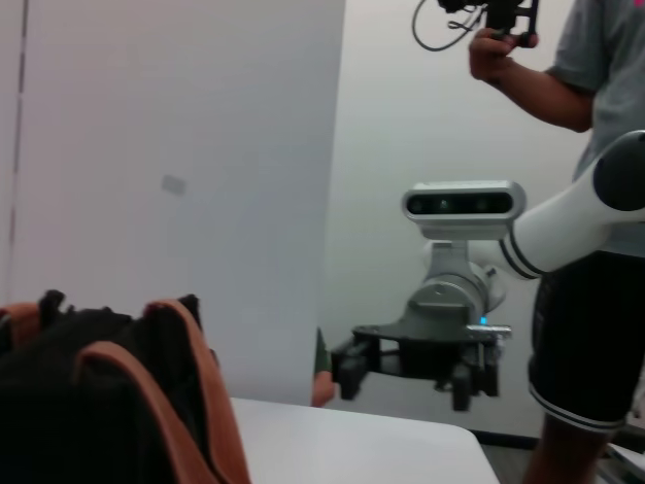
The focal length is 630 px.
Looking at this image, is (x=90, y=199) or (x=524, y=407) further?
(x=524, y=407)

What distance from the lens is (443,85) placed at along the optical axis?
7.283 ft

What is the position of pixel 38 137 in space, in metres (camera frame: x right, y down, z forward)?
(-0.361, -0.133, 0.805)

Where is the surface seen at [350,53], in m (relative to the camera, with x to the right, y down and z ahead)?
(0.098, -0.658, 2.192)

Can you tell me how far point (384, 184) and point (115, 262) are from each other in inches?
59.19

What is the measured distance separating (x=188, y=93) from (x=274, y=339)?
0.347m

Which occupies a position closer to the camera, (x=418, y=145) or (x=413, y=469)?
(x=413, y=469)

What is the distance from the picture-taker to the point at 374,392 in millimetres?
2325

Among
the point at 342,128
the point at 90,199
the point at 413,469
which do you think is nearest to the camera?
the point at 413,469

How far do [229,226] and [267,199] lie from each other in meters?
0.062

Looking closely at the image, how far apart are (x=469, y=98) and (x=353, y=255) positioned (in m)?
0.688

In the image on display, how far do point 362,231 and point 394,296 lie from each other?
26.2cm

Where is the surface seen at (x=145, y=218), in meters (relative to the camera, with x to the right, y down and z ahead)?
(-0.231, -0.030, 0.822)

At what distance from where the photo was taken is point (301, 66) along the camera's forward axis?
834 mm

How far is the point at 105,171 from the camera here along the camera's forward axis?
32.09 inches

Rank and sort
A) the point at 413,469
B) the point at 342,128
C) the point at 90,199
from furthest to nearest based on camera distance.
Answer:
the point at 342,128 > the point at 90,199 > the point at 413,469

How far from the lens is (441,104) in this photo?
2219 millimetres

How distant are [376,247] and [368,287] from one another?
14.8 centimetres

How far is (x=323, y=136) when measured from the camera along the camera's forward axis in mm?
844

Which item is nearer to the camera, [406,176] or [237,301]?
[237,301]

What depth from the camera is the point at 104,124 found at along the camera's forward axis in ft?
2.674

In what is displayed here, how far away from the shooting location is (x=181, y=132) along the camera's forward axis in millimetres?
825

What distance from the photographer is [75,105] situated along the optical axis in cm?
81.1
